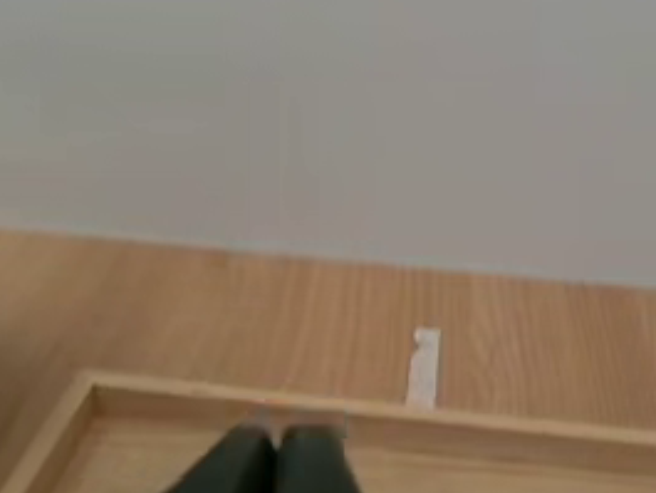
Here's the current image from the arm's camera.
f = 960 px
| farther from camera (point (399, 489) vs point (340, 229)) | point (340, 229) |
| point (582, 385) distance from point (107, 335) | 21.2 cm |
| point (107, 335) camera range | 43.9 cm |
